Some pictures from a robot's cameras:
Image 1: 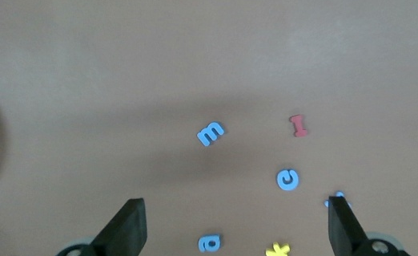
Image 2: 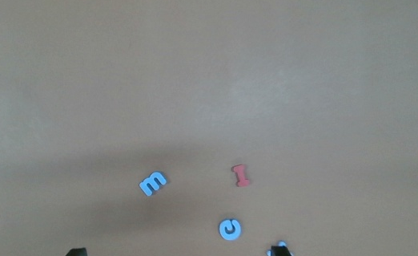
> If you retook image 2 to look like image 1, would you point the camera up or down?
down
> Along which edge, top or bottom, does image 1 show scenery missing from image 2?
bottom
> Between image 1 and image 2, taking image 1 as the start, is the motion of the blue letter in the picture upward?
no
